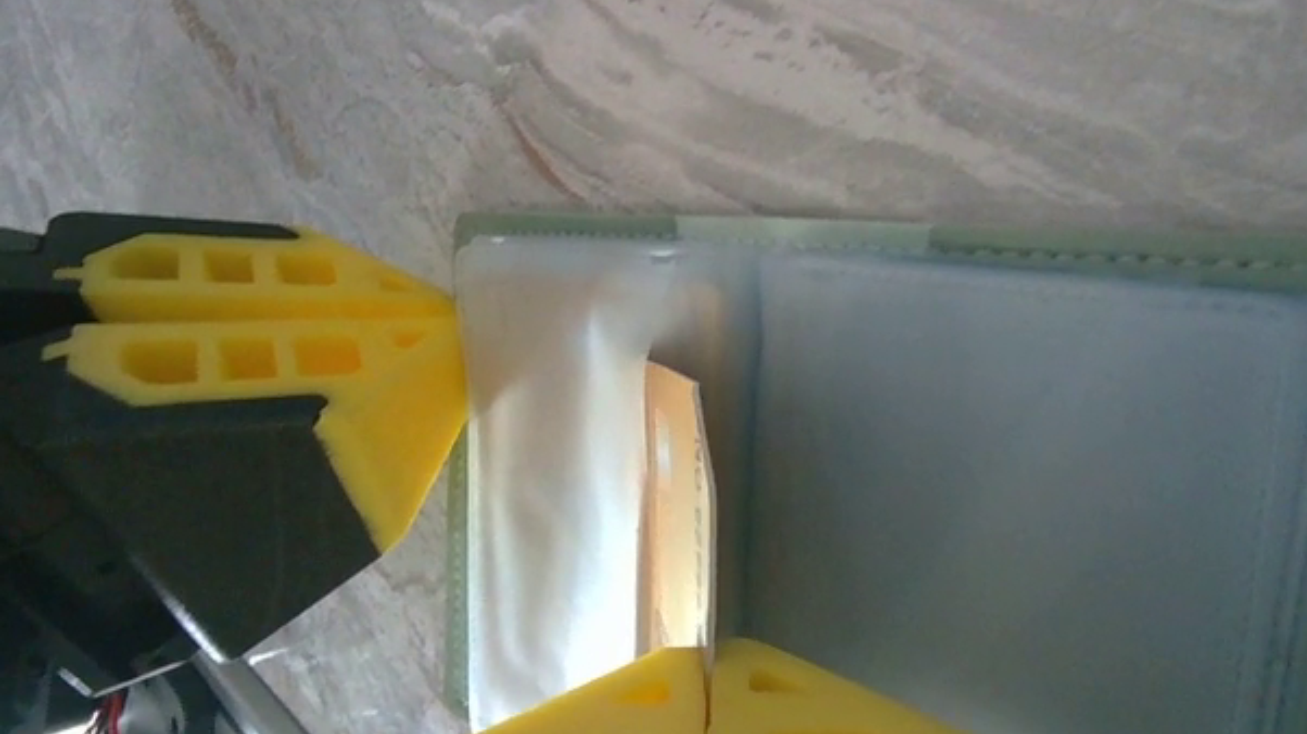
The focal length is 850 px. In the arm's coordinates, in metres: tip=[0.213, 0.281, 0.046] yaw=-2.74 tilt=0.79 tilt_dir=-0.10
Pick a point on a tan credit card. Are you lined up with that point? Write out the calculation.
Tan credit card: pixel (678, 500)
Where the gripper would land if lowered straight down: (847, 609)
Error right in the picture ≈ -0.025 m
Error up in the picture ≈ 0.013 m
Picture right, in the arm's axes = (cos(yaw), sin(yaw)) = (cos(-2.74), sin(-2.74)) = (-0.920, -0.391)
Picture up, in the arm's axes = (-sin(yaw), cos(yaw)) = (0.391, -0.920)
Move = error right × picture right + error up × picture up = -0.025 × (-0.920, -0.391) + 0.013 × (0.391, -0.920) = (0.028, -0.002) m
Goal = tip + move = (0.213, 0.281) + (0.028, -0.002) = (0.241, 0.279) m
Length of the move = √(0.028² + (-0.002)²) = 0.028 m
Lined up (within 0.02 m)? 0.028 ≥ 0.02, so no
